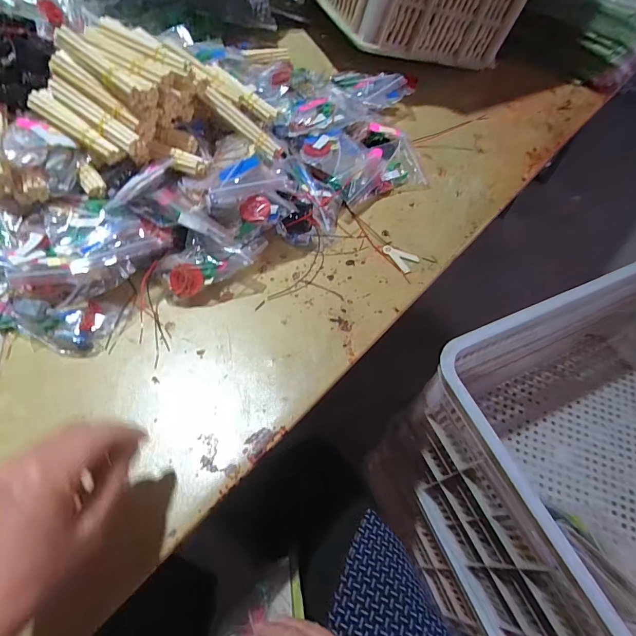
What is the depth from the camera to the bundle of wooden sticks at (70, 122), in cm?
38.7
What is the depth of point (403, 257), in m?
0.476
